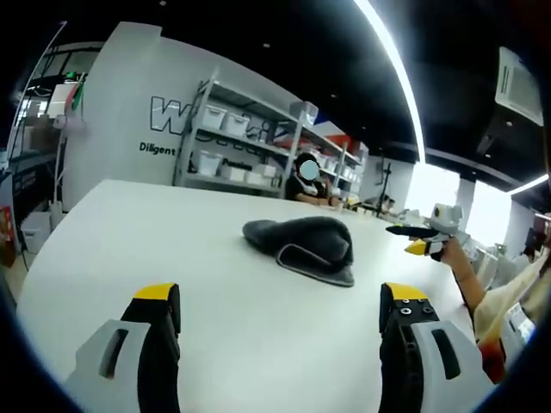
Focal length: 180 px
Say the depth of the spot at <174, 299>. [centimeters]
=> 9
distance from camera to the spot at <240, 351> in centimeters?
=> 14
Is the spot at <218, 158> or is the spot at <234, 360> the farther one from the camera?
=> spot at <218, 158>
